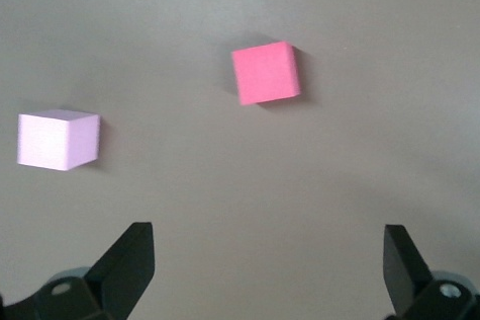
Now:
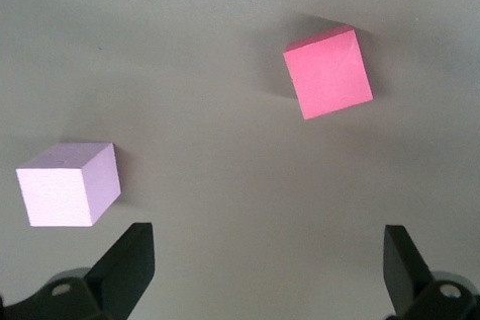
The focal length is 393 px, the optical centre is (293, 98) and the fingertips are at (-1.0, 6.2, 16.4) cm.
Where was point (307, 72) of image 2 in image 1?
[248, 68]
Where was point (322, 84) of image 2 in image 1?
[259, 79]
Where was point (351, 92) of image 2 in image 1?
[280, 88]
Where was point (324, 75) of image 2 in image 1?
[261, 72]
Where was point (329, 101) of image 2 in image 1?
[263, 93]
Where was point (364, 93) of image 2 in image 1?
[290, 90]
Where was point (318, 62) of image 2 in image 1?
[258, 62]
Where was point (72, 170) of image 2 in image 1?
[61, 121]
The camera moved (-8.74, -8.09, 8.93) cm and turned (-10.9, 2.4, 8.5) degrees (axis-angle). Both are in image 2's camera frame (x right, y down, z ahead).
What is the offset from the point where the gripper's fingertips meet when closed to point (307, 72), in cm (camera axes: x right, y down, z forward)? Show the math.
Match in image 1: (248, 68)
Lens distortion: small
Corrected for the turn = (248, 68) rotated by (10.9, -2.4, -8.5) degrees = (220, -1)
Parallax in x = 220 - 307 = -87 px
Pixels from centre = 220 - 293 = -73 px
Depth = (focal length × move right - pixels from centre × move ahead) / parallax = (393 × (-8.74) - (-73) × 8.93) / (-87) = (-3434.82 - (-651.89)) / (-87) = -2782.93 / (-87) = 32.0 cm
Right of the camera = (x - centre x) × depth / focal length = (307 - 293) × 32.0 / 393 = 1.1 cm
Down from the camera = (y - centre y) × depth / focal length = (72 - 98) × 32.0 / 393 = -2.1 cm
From the fingertips = (right, down, depth) - fingertips = (1.1, -2.1, 32.0) - (-1.0, 6.2, 16.4) = (2.1, -8.3, 15.6) cm
Between the fingers? no
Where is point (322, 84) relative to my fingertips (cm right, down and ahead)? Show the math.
Match in image 1: (259, 79)
Lens distortion: small
Corrected for the turn = (259, 79) rotated by (10.9, -2.4, -8.5) degrees = (233, 9)
Parallax in x = 233 - 322 = -89 px
Pixels from centre = 233 - 293 = -60 px
Depth = (focal length × move right - pixels from centre × move ahead) / parallax = (393 × (-8.74) - (-60) × 8.93) / (-89) = (-3434.82 - (-535.8)) / (-89) = -2899.02 / (-89) = 32.6 cm
Right of the camera = (x - centre x) × depth / focal length = (322 - 293) × 32.6 / 393 = 2.4 cm
Down from the camera = (y - centre y) × depth / focal length = (84 - 98) × 32.6 / 393 = -1.2 cm
From the fingertips = (right, down, depth) - fingertips = (2.4, -1.2, 32.6) - (-1.0, 6.2, 16.4) = (3.4, -7.4, 16.2) cm
Between the fingers? no
